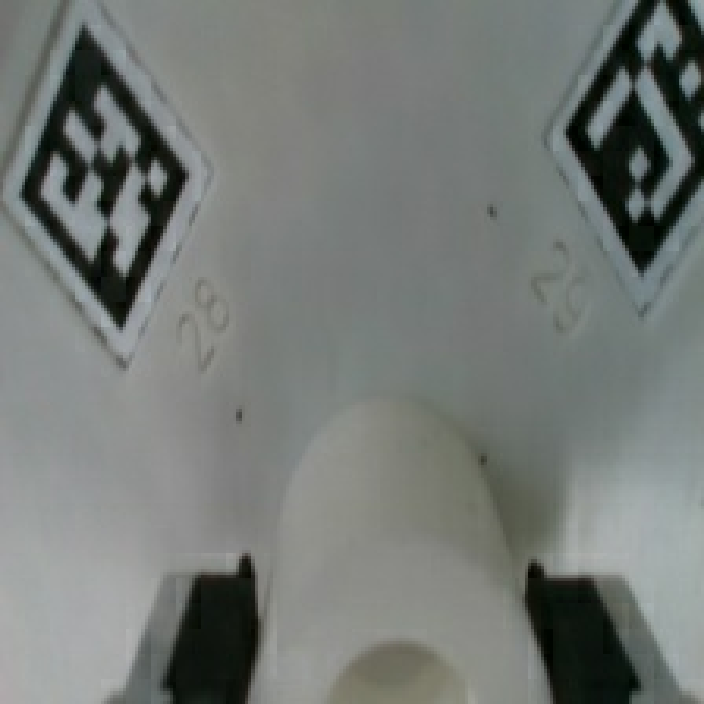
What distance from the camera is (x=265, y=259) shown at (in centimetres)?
8.2

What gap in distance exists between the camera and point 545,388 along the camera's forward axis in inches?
3.39

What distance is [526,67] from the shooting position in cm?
7.7

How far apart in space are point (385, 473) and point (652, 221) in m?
0.051

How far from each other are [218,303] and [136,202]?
15 millimetres

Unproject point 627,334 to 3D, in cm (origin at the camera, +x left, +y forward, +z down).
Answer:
(-4.6, 8.4, -0.1)

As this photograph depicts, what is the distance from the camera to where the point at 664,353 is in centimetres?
8.5

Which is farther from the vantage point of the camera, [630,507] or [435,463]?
[630,507]

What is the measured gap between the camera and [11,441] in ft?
0.287

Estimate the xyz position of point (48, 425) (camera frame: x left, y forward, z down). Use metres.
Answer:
(0.054, 0.087, 0.008)

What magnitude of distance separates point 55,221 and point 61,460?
0.95 inches

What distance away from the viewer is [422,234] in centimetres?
8.1

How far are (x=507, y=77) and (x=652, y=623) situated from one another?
6.4 centimetres

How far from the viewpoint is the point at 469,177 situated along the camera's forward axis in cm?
8.0

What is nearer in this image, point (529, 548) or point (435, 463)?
point (435, 463)

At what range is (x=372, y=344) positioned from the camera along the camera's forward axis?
85 millimetres

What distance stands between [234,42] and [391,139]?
26 mm

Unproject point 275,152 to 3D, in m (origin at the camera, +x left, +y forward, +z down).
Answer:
(0.013, 0.079, -0.017)

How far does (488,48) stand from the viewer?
0.076 m

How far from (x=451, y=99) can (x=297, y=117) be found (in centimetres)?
2.4
